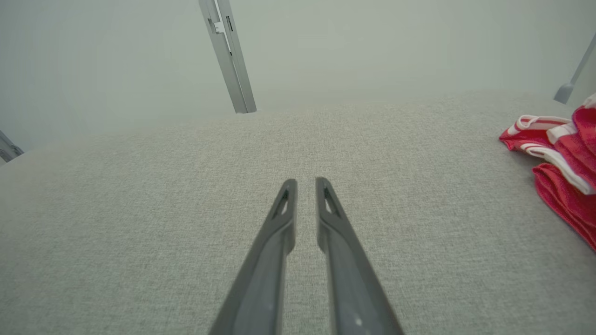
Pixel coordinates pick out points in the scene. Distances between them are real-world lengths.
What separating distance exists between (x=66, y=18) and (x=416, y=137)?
919mm

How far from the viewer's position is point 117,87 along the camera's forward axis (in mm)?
714

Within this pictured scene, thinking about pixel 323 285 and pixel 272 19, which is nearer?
pixel 323 285

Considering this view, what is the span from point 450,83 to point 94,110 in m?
1.15

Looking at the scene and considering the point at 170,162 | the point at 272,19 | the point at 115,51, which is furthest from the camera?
the point at 115,51

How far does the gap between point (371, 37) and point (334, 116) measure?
0.38m

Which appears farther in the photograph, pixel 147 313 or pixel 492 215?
pixel 492 215

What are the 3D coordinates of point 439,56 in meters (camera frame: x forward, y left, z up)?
(0.616, -0.387, 0.302)

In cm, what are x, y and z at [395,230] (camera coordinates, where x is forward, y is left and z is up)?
(18.6, -7.9, -5.2)

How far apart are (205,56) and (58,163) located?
438mm

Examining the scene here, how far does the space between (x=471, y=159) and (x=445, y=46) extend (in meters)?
0.52

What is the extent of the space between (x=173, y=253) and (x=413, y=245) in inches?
7.72

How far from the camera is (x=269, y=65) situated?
653 millimetres

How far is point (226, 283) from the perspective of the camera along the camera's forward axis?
17.1 centimetres

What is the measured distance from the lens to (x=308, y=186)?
0.768 ft

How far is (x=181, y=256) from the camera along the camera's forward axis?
191 mm

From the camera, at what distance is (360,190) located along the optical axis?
0.727 feet

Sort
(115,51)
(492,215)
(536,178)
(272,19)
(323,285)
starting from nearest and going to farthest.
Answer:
1. (323,285)
2. (492,215)
3. (536,178)
4. (272,19)
5. (115,51)

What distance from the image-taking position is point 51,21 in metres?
0.59

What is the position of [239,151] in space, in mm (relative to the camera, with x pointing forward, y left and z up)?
(301, 76, 19)

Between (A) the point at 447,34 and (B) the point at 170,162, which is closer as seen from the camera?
(B) the point at 170,162

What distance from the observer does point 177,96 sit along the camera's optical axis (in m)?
0.72

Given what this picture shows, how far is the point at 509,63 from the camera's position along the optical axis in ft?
2.03
